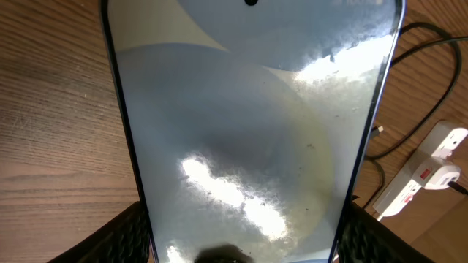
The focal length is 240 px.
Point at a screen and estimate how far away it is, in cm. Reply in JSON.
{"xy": [248, 131], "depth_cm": 7.3}
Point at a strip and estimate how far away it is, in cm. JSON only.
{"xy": [399, 191], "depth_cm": 43.0}
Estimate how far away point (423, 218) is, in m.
0.63
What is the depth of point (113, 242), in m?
0.07
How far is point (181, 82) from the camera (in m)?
0.07
